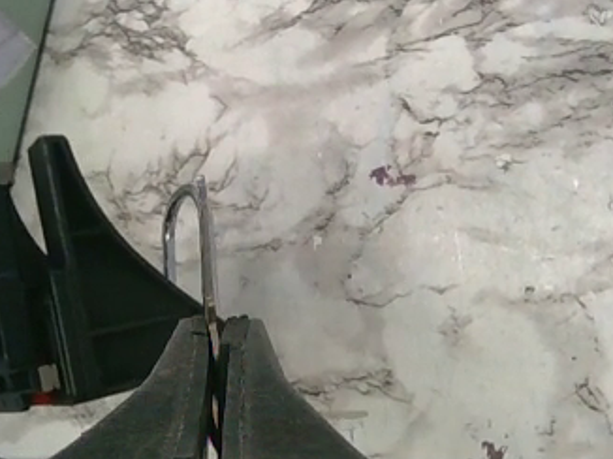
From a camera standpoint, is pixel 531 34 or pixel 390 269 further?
pixel 390 269

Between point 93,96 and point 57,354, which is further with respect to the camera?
point 93,96

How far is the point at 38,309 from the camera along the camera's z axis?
0.873 feet

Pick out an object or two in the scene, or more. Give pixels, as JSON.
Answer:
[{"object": "key", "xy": [207, 268]}]

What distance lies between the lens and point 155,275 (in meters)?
0.30

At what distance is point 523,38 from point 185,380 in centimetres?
26.8

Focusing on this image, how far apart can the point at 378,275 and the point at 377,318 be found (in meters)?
0.02

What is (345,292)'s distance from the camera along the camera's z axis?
0.36 metres

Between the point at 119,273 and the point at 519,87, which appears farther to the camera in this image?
the point at 519,87

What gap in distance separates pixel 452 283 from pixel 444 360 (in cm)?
3.4

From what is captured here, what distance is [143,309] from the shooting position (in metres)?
0.29

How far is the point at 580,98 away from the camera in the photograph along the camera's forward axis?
1.006 feet

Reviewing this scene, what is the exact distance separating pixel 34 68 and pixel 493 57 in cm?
37.8

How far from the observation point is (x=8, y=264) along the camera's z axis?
0.26 meters

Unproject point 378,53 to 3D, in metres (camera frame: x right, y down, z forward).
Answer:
(0.036, -0.087, 0.371)

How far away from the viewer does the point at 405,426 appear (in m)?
0.33

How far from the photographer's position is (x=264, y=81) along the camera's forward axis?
0.42m

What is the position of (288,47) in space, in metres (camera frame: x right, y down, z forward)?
(-0.010, -0.100, 0.409)
